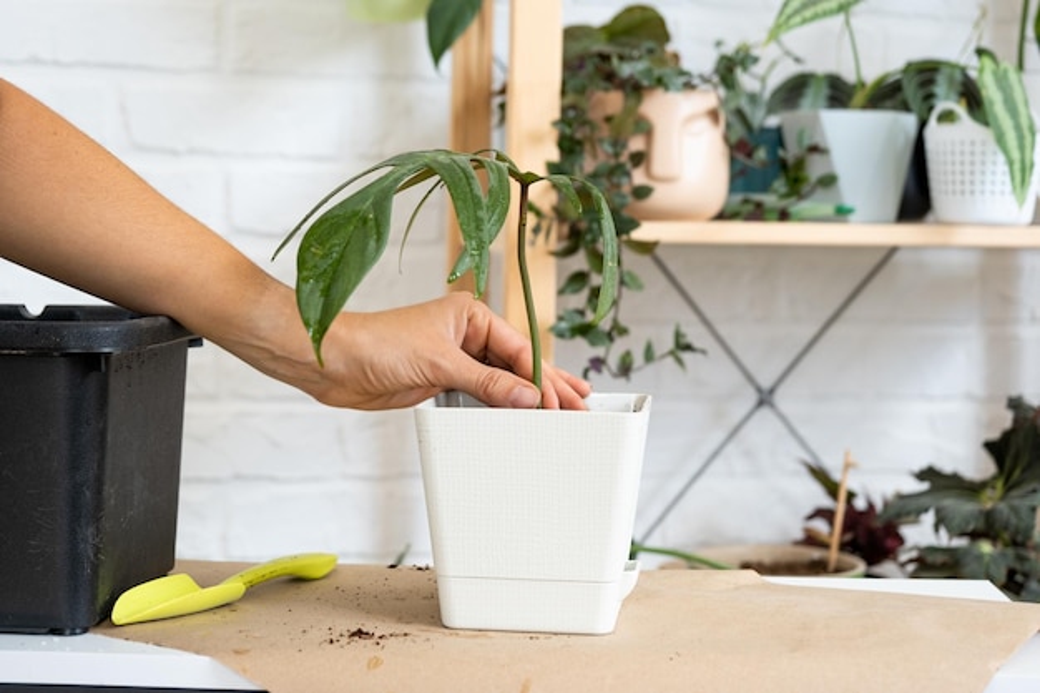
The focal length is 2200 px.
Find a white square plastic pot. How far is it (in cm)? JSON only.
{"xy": [534, 512], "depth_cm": 147.2}
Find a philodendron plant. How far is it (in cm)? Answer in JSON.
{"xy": [475, 213], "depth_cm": 139.0}
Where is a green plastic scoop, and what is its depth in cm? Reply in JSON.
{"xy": [215, 595], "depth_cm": 155.5}
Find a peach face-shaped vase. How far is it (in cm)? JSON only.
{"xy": [676, 153], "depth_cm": 226.3}
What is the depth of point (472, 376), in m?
1.576
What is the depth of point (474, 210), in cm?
139.1
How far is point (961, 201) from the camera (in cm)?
233.4
